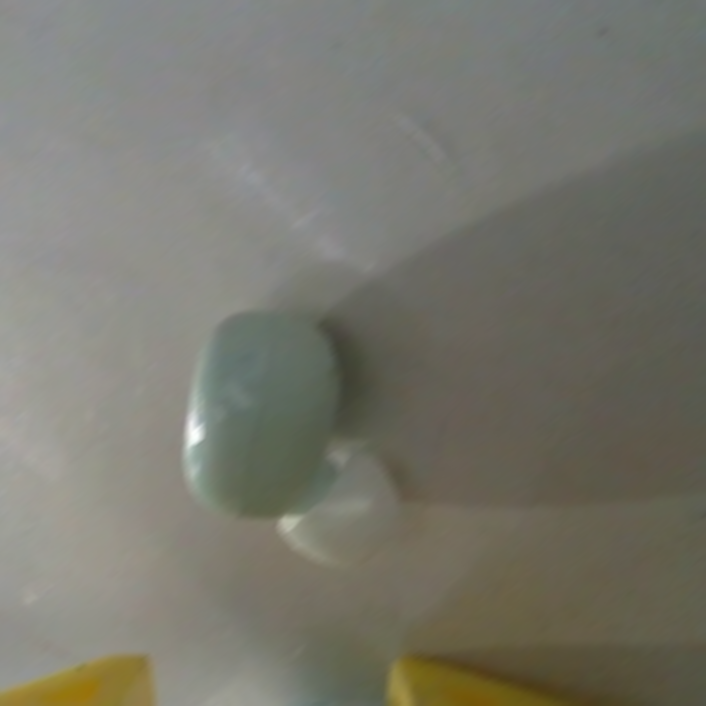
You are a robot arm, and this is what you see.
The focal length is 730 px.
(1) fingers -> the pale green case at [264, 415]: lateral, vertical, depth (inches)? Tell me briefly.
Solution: Head 0.0in to the left, 1.7in up and 0.3in back.
